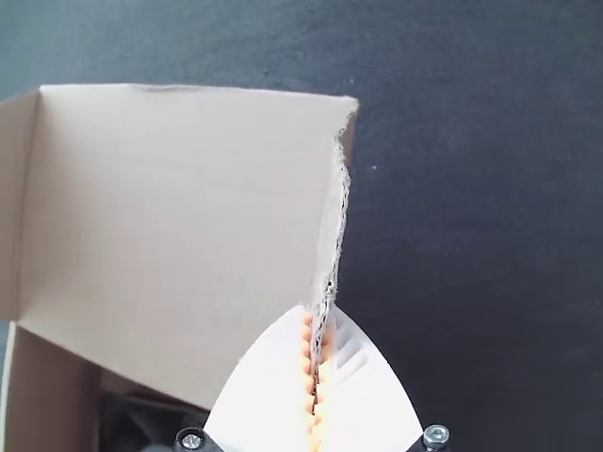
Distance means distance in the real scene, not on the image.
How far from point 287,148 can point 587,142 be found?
19.5cm

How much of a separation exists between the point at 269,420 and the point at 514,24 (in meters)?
0.302

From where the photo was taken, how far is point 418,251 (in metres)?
0.279

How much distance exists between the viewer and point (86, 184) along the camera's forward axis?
21.3 cm

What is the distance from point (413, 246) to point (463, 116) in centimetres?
8.5

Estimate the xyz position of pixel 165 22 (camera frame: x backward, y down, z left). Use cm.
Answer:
(-37.7, -17.6, 11.7)

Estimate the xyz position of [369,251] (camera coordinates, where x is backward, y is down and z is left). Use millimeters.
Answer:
(-286, 8, -34)

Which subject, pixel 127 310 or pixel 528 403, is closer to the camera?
pixel 127 310

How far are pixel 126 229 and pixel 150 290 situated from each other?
0.028 m

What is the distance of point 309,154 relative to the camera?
0.181 meters

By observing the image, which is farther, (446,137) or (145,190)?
(446,137)

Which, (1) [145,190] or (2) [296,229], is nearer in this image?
(2) [296,229]

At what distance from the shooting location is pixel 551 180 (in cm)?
26.7

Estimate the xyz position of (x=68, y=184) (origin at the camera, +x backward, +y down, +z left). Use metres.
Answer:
(-0.216, -0.025, 0.111)

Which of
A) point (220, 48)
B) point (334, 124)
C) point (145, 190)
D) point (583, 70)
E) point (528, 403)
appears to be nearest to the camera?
point (334, 124)

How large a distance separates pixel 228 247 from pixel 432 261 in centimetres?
13.0

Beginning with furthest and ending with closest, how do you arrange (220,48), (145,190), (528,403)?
1. (220,48)
2. (528,403)
3. (145,190)

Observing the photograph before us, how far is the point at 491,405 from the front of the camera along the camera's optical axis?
0.247 m

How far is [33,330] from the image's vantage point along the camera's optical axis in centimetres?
22.3

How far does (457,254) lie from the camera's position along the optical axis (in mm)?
273

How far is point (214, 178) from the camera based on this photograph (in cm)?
19.3

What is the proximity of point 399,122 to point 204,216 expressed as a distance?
0.506 ft

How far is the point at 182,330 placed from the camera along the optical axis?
19.5 centimetres
